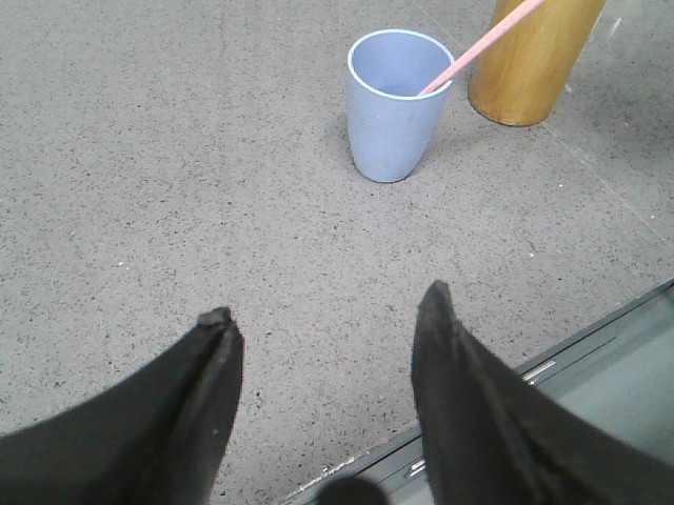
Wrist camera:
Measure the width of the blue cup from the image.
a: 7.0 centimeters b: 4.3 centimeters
a
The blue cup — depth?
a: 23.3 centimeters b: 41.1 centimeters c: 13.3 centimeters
b
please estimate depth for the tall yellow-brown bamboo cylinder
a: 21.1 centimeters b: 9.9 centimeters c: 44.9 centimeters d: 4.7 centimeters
c
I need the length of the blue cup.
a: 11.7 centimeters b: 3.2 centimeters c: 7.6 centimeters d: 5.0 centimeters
a
